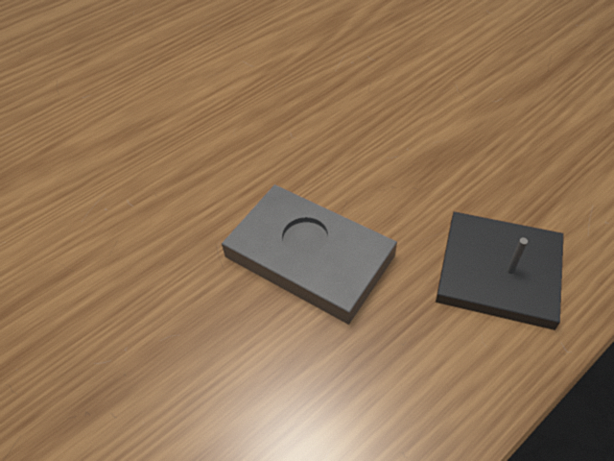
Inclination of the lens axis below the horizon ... 52°
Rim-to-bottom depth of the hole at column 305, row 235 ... 0.5cm
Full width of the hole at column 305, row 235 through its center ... 3.0cm
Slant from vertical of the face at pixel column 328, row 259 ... 90°
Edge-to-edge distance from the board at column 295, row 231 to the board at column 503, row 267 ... 3.0cm
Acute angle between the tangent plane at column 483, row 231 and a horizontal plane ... 0°
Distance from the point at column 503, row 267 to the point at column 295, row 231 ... 13.1cm
